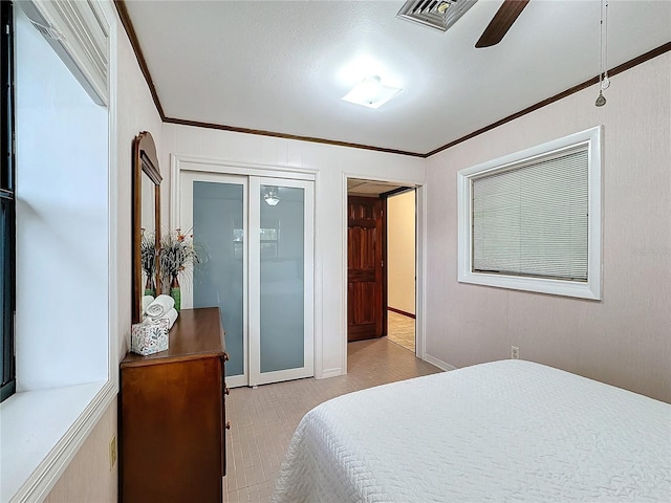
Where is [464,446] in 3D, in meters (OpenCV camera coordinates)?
(0.42, 0.64, 1.09)

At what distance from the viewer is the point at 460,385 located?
1574mm

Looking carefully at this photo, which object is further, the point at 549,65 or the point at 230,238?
the point at 230,238

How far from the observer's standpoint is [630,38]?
1.79 meters

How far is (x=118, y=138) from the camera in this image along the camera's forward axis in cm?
145

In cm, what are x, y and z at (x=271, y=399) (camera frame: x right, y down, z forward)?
(-57, 131, 295)

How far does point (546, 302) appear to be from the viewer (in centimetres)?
260

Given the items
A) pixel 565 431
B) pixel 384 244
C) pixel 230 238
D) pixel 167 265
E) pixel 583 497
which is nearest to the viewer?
pixel 583 497

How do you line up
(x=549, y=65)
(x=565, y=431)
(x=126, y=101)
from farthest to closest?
(x=549, y=65)
(x=126, y=101)
(x=565, y=431)

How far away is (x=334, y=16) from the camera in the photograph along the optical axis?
1.61 m

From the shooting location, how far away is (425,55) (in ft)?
6.31

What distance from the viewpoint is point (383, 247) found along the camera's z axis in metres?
5.23

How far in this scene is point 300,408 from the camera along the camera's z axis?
2.79 m

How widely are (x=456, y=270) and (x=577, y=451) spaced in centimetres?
253

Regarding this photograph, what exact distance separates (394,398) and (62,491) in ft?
3.74

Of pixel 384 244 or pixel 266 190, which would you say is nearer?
pixel 266 190

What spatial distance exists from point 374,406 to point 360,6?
1.78 metres

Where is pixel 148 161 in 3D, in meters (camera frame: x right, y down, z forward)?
(-1.09, -0.52, 1.94)

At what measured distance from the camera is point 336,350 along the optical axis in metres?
3.51

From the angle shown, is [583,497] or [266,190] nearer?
[583,497]

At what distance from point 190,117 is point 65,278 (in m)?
2.06

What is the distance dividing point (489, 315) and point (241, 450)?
235cm

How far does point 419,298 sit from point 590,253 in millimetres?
1999
